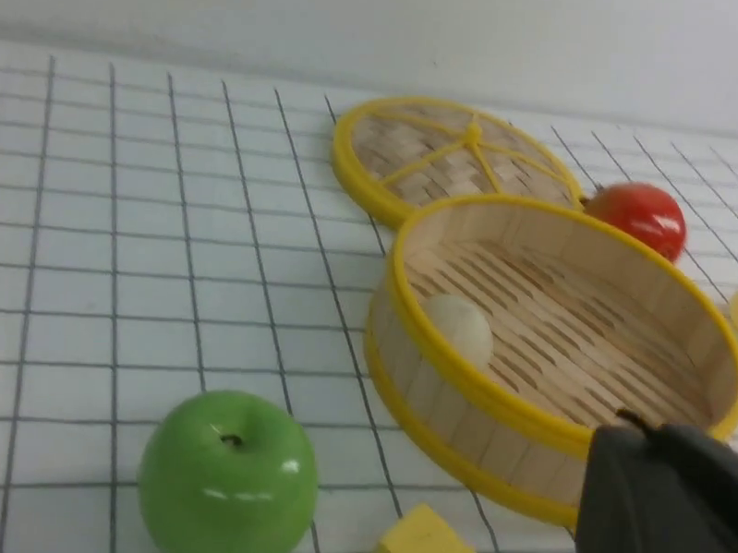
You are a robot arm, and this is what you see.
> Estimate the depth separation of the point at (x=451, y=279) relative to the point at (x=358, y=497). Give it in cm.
12.1
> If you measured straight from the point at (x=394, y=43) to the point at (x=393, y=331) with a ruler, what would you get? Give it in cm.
42.1
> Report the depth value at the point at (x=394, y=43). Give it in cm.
82.1
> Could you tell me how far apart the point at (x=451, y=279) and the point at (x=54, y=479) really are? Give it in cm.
28.3
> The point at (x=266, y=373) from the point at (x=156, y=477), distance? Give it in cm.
14.6
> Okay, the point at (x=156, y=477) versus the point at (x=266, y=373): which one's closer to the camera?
point at (x=156, y=477)
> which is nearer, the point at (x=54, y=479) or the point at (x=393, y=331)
point at (x=54, y=479)
